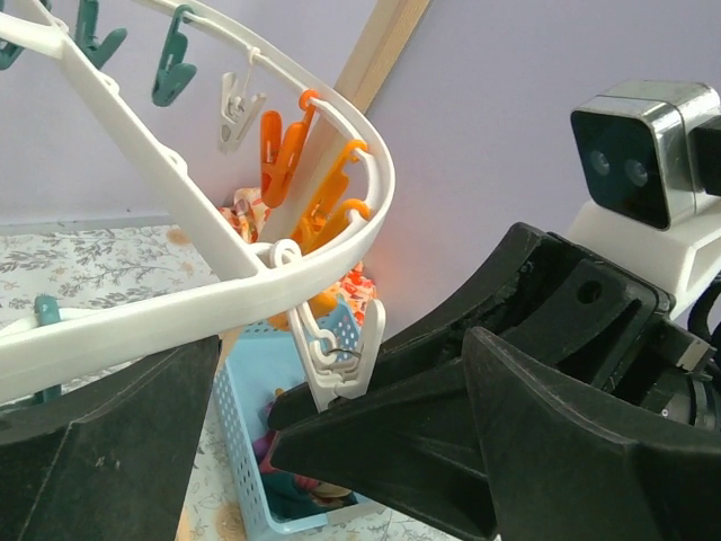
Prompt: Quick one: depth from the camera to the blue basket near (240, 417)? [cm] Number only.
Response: 52.9

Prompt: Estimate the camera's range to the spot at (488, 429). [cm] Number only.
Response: 12.4

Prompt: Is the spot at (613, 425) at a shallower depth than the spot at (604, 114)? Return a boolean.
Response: True

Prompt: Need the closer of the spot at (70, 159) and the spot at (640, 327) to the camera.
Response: spot at (640, 327)

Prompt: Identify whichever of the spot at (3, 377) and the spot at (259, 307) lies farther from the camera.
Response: spot at (259, 307)

